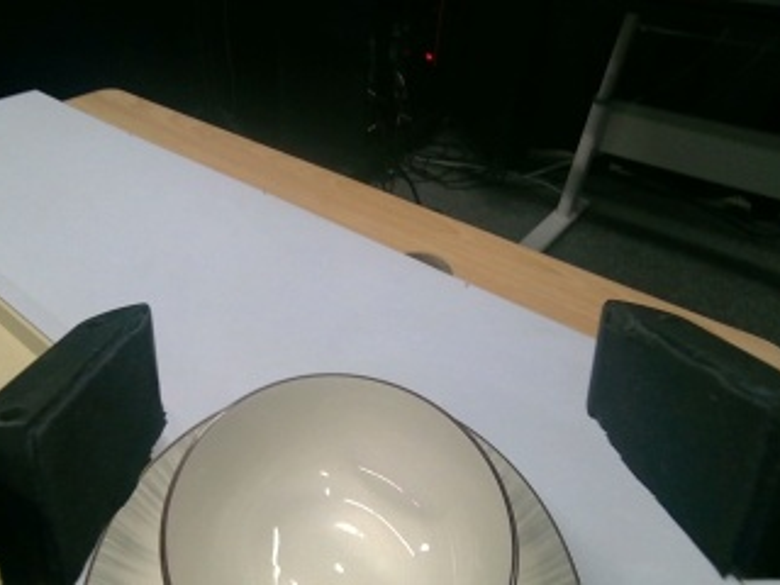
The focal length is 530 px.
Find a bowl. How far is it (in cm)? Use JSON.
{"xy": [337, 513], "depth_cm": 21.2}
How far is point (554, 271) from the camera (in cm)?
42.3
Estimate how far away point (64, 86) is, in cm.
113.1
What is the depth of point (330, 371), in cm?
31.3
